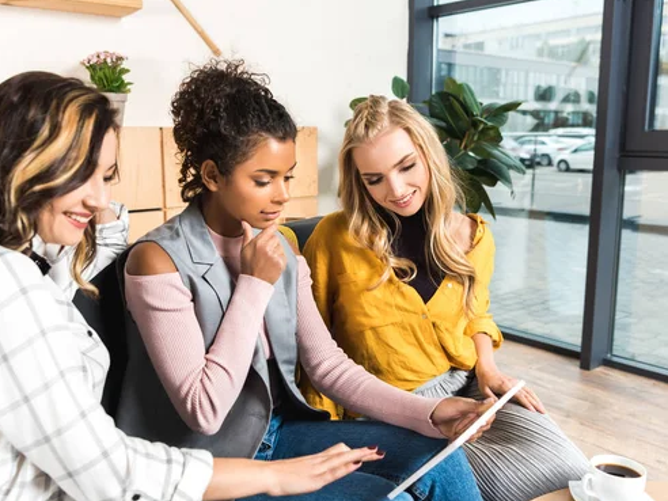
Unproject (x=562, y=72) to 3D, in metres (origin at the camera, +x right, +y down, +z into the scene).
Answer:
(1.08, -0.84, 3.28)

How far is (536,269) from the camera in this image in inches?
140

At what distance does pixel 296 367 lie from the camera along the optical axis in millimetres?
1476

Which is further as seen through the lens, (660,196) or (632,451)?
(660,196)

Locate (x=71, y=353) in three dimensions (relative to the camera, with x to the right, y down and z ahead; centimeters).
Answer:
(-31, 12, 79)

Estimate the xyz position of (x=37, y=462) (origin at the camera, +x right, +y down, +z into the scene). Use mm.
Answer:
(-338, 241, 773)

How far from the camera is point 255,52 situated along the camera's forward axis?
3.23 m

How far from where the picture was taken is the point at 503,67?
357cm

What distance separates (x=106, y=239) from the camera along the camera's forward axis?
128cm

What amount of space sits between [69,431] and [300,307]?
68 cm

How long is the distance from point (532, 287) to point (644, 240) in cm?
64

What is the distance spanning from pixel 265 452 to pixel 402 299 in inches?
21.4

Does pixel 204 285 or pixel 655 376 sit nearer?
pixel 204 285

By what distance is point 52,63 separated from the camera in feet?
8.78

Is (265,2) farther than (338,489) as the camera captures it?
Yes

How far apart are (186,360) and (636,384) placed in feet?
8.04

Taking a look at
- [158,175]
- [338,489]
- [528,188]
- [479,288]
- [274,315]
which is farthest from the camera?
[528,188]

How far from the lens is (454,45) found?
3814mm

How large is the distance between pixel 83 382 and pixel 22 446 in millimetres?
93

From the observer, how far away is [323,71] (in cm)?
350

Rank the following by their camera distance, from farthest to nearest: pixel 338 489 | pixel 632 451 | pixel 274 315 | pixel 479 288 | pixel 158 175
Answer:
pixel 158 175, pixel 632 451, pixel 479 288, pixel 274 315, pixel 338 489

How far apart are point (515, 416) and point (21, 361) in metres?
1.10

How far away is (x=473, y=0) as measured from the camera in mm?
3596
